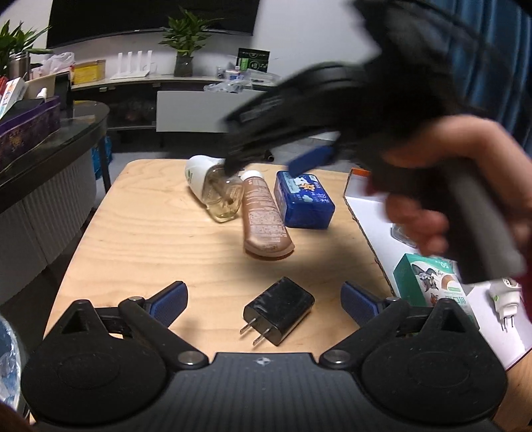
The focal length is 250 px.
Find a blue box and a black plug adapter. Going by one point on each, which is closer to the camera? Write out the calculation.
Blue box: pixel (303, 199), depth ≈ 26.9 cm
Black plug adapter: pixel (278, 311), depth ≈ 16.6 cm
Compare the depths: 16.6 < 26.9
Closer: black plug adapter
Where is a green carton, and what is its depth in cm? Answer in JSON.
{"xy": [432, 282], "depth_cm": 19.5}
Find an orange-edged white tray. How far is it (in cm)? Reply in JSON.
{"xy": [366, 203], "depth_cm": 35.2}
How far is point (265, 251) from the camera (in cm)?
23.2
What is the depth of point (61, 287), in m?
0.161
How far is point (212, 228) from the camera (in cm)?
25.7
